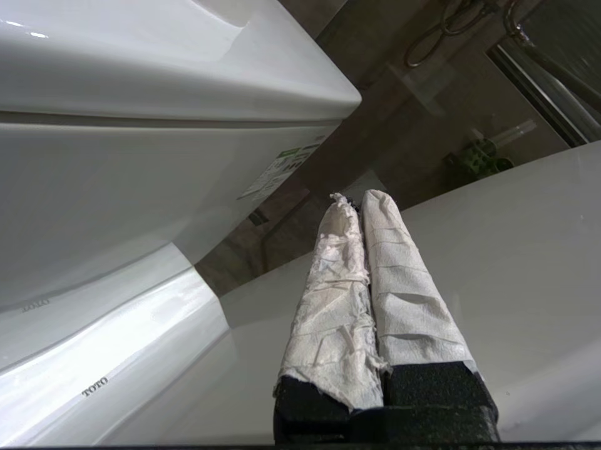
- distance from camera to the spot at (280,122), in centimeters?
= 31.4
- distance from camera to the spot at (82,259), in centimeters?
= 25.9
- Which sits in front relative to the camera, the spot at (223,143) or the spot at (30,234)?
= spot at (30,234)
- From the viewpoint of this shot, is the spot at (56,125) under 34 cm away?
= yes
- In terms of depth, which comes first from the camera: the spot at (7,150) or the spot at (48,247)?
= spot at (7,150)
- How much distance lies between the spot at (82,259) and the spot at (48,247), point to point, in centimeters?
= 4.4
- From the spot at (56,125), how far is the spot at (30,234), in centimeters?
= 6.8
